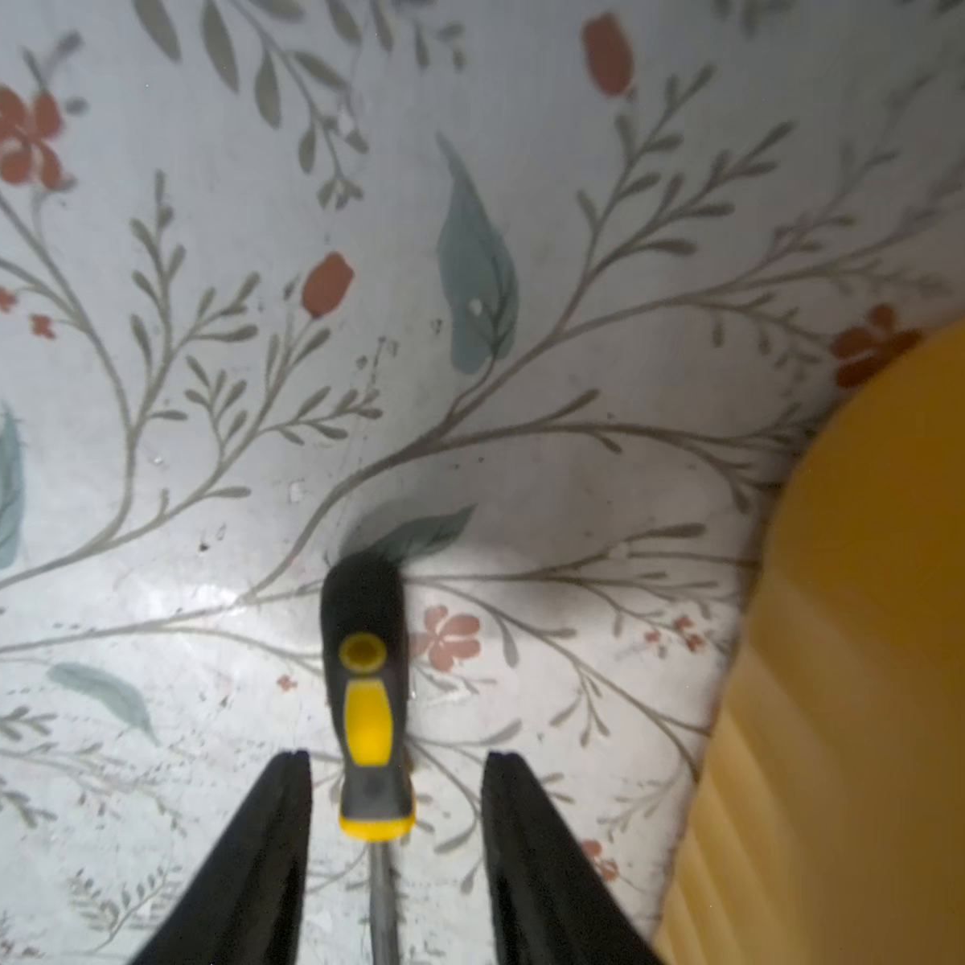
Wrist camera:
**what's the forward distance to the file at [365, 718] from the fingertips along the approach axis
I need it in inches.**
0.3

